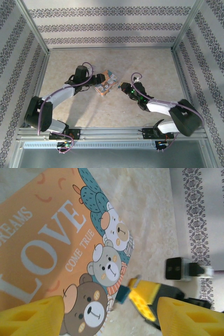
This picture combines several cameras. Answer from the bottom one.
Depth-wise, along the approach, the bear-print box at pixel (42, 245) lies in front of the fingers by 22 millimeters.
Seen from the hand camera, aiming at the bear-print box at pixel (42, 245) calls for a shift up.
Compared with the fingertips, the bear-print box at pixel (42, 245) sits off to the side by 49 millimeters to the left.
